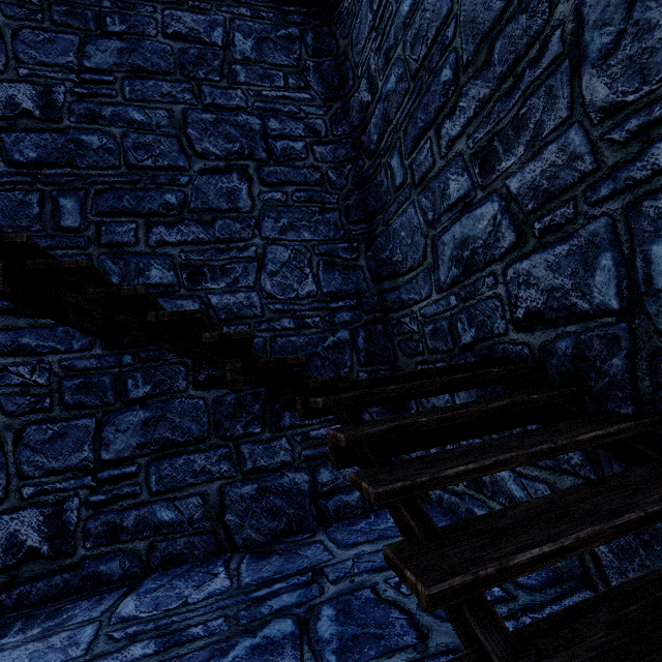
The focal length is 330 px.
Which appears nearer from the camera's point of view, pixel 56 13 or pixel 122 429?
pixel 122 429

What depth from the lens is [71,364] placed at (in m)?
3.75

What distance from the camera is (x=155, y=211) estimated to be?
4.30 m

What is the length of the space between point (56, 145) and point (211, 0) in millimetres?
3367

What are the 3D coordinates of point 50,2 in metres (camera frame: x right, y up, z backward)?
(-3.80, 4.45, -4.48)

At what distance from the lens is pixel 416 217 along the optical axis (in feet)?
12.8

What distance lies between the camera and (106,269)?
13.2 feet

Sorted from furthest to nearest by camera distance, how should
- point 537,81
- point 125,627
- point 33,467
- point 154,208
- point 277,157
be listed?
point 277,157 > point 154,208 > point 33,467 > point 125,627 > point 537,81

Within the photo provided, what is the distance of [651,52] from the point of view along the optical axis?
1698mm

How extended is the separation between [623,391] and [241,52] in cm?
642

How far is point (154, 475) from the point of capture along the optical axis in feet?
12.3

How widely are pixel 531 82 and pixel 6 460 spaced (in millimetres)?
5809

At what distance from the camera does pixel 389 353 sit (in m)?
4.65

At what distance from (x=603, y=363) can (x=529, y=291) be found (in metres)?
0.72

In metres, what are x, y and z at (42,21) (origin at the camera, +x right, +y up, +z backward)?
(-3.83, 4.12, -4.41)

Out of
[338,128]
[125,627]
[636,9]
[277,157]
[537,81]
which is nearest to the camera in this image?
[636,9]

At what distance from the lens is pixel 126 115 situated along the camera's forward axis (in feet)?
14.6

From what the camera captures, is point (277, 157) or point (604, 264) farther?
point (277, 157)

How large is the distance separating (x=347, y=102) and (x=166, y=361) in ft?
15.6

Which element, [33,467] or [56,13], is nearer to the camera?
[33,467]

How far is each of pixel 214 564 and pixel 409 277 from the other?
3961 mm

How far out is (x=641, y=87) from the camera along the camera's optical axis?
1.75 meters

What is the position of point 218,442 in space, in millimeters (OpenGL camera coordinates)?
(-1348, -1336, -3977)
